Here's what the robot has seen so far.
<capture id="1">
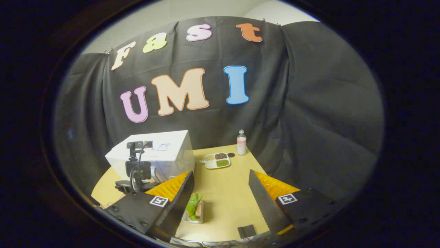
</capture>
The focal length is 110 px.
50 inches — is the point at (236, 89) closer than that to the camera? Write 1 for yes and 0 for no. 1
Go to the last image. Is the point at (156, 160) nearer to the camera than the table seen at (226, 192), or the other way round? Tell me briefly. Going with the point at (156, 160).
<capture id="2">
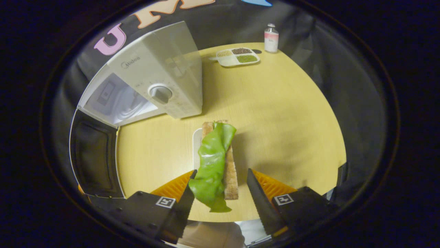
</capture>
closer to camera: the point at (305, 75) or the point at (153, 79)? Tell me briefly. The point at (153, 79).
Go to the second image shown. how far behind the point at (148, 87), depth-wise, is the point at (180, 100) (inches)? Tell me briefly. By about 2.2 inches.
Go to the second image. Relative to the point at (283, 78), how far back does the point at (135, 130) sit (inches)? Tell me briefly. Roughly 1.7 inches farther from the camera.
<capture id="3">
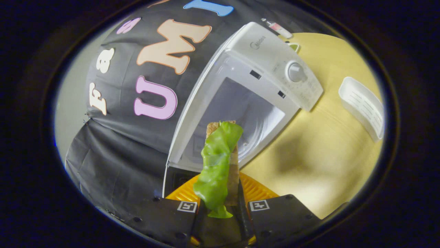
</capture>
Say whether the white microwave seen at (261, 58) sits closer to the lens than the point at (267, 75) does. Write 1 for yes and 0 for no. 1
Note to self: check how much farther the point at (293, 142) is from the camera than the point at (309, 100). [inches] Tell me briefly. Close to 2.4 inches.
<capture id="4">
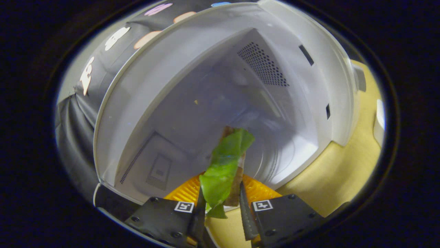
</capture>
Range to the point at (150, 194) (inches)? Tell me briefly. Roughly 5.5 inches.
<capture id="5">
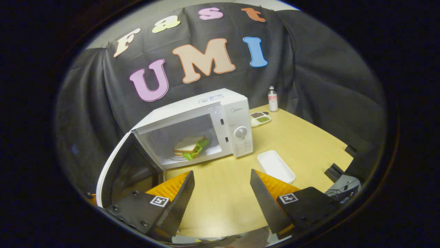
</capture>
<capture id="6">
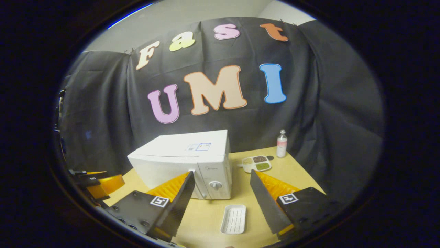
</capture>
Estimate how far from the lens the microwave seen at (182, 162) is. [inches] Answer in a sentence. It's 11.9 inches away.
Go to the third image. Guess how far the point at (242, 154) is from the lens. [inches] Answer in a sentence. It's about 13.2 inches away.
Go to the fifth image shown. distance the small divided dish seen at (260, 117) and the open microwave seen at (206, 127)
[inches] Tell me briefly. Just about 13.3 inches.
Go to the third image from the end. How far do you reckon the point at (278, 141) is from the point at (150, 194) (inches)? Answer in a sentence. I get 10.7 inches.
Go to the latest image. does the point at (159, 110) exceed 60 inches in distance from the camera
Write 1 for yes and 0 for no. 0
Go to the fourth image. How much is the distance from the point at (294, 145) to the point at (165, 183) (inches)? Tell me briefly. Around 11.1 inches.
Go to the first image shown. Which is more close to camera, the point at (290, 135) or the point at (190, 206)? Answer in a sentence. The nearer one is the point at (190, 206).
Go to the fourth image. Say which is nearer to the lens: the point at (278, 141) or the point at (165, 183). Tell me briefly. Looks like the point at (278, 141).
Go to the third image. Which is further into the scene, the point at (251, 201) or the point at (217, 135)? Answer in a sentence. The point at (217, 135) is more distant.
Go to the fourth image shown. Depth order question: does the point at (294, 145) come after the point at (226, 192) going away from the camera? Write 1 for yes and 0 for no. 1
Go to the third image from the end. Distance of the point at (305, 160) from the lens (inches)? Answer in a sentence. It's roughly 4.7 inches from the lens.
